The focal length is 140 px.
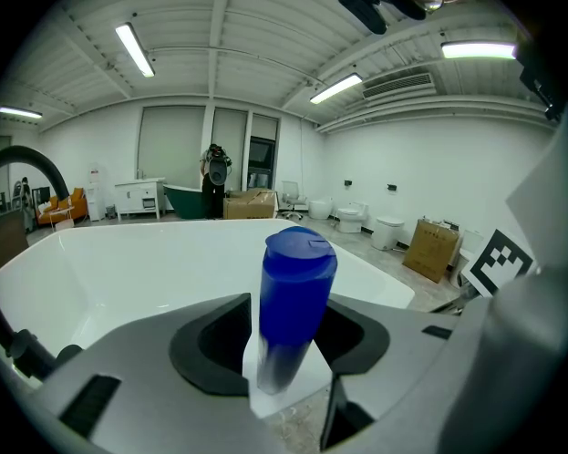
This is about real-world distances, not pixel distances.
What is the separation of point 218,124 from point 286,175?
222.1 cm

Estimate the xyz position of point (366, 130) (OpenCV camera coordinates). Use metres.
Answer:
(1.931, -2.265, 2.595)

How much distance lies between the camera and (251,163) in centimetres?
342.4

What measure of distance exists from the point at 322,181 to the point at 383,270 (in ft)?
10.940

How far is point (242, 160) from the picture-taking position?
3225 mm

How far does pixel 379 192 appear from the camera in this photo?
2.552 meters

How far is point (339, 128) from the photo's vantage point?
3.185 meters

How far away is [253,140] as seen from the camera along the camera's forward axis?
10.659ft

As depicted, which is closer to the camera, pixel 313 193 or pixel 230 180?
pixel 230 180

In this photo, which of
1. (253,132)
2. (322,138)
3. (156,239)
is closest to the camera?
(156,239)

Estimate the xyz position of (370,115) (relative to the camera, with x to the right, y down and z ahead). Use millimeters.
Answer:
(1800, -2320, 2135)

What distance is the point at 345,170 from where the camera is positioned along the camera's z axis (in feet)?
10.773

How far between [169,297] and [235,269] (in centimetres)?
40.0

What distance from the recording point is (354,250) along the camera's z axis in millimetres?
1897

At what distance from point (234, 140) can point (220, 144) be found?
0.374 metres

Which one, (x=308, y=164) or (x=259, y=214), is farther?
(x=308, y=164)

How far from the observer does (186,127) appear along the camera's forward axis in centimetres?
240.1

